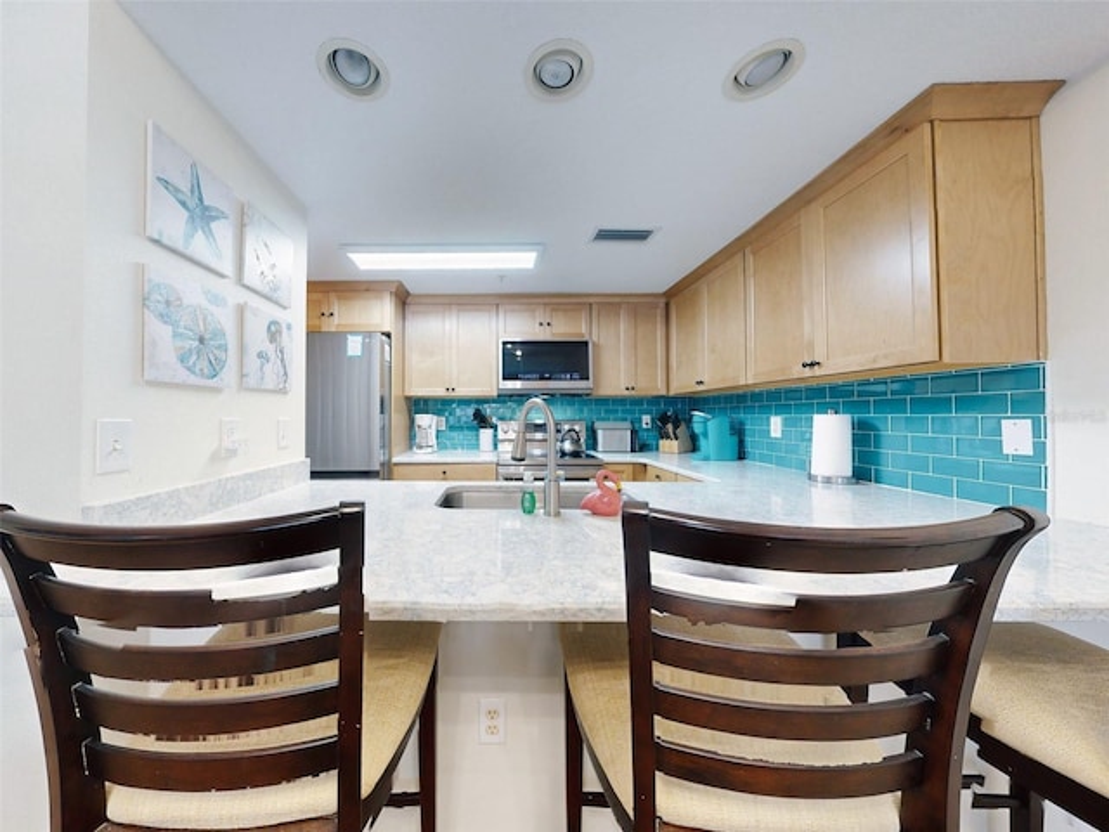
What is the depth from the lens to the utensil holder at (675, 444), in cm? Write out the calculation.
Edges: (658, 447), (692, 445)
Actual size across the line of sight ≈ 25.9 cm
Apparent size = sqrt((692 - 658)^2 + (447 - 445)^2) = 34 px
Focal length ≈ 480 px
Depth = focal length * actual size / apparent size = 480 * 25.9 / 34 = 365.6 cm
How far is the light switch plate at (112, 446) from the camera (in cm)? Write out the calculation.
Edges: (113, 418), (112, 474)
Actual size across the line of sight ≈ 12.7 cm
Apparent size = sqrt((113 - 112)^2 + (474 - 418)^2) = 56 px
Depth = focal length * actual size / apparent size = 480 * 12.7 / 56 = 108.9 cm
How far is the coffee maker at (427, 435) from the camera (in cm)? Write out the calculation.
Edges: (425, 413), (425, 452)
Actual size across the line of sight ≈ 32.1 cm
Apparent size = 452 - 413 = 39 px
Depth = focal length * actual size / apparent size = 480 * 32.1 / 39 = 395.1 cm
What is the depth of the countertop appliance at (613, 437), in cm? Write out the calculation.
Edges: (595, 436), (633, 436)
Actual size across the line of sight ≈ 31.9 cm
Apparent size = 633 - 595 = 38 px
Depth = focal length * actual size / apparent size = 480 * 31.9 / 38 = 402.9 cm
